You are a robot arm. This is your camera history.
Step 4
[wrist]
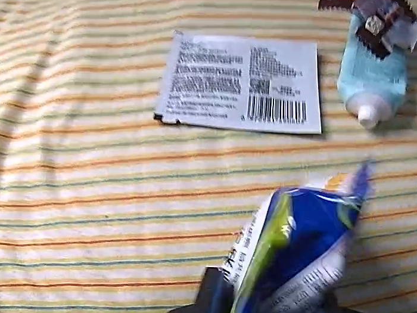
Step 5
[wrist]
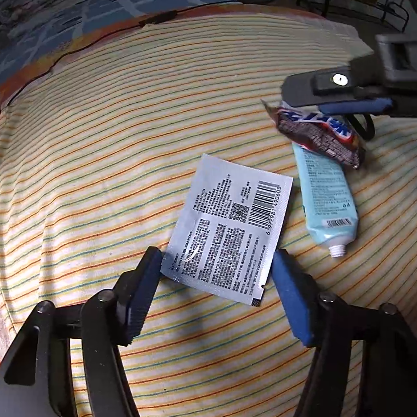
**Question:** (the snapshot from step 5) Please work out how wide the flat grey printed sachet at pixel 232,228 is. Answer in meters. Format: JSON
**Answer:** {"value_m": 0.058}

